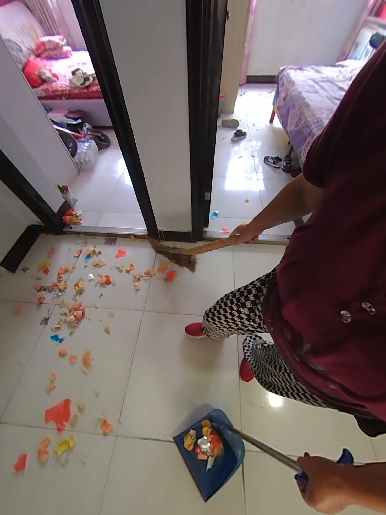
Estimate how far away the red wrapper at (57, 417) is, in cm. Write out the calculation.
Opposite edges: (61, 401), (61, 432)
Real span ≈ 16.2 cm
Span in the image = 432 - 401 = 31 px
Focal length ≈ 180 px
Depth = focal length * real span / span in the image = 180 * 16.2 / 31 = 94.1 cm
